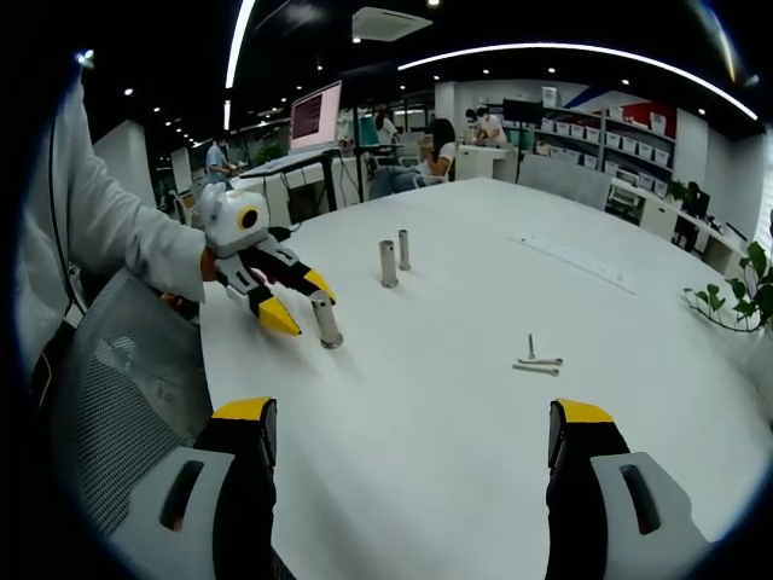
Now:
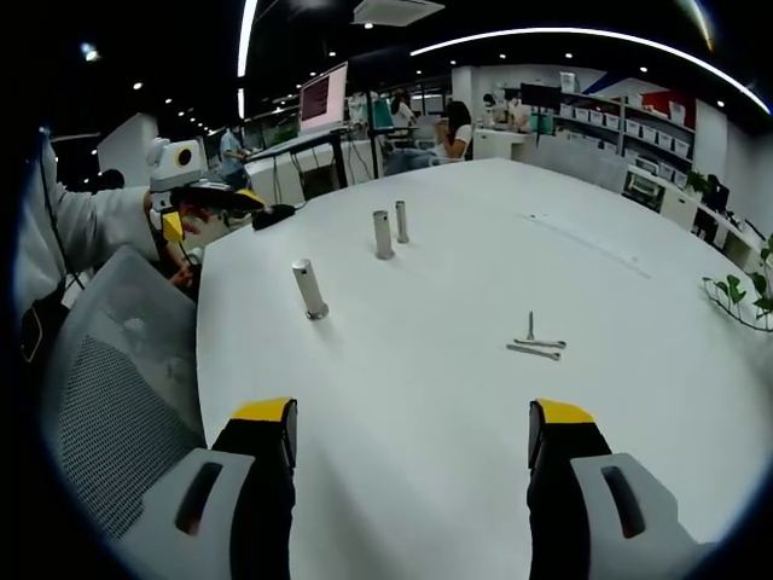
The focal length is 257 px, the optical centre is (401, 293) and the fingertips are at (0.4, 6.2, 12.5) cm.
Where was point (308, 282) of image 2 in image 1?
[325, 313]
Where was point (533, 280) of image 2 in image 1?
[528, 303]
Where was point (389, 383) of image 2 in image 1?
[410, 406]
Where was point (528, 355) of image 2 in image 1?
[530, 373]
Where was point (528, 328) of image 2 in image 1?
[529, 348]
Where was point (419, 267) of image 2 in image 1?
[423, 294]
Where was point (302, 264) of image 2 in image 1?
[321, 297]
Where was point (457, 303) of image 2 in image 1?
[462, 329]
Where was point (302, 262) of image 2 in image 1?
[321, 295]
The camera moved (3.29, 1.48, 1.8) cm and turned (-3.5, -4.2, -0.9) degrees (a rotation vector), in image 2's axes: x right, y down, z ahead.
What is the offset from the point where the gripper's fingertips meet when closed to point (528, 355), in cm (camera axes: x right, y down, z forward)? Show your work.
In image 1: (530, 373)
Lens distortion: too large to triangulate
Estimated depth ≈ 20.1 cm
Right of the camera ≈ 11.1 cm
Down from the camera ≈ 5.4 cm
From the fingertips = (right, down, depth) − fingertips = (11.1, 5.4, 20.1) − (0.4, 6.2, 12.5) = (10.7, -0.8, 7.6) cm
If I closed now, would that point be between the fingertips? no
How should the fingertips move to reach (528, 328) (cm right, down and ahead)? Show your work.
In image 1: (529, 348)
Lens distortion: too large to triangulate
Estimated depth ≈ 22.5 cm
Right of the camera ≈ 12.3 cm
Down from the camera ≈ 3.4 cm
From the fingertips = (right, down, depth) − fingertips = (12.3, 3.4, 22.5) − (0.4, 6.2, 12.5) = (11.9, -2.8, 10.0) cm
If I closed now, would that point be between the fingertips? no
